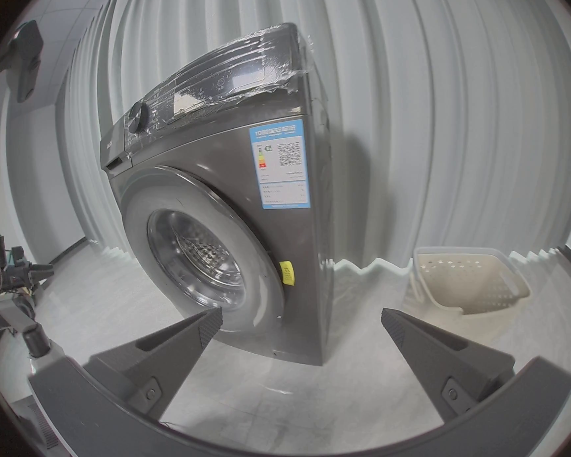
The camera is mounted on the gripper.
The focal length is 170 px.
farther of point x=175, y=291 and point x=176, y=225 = Point x=175, y=291
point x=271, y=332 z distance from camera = 17.2 inches
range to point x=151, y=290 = 38.7 inches
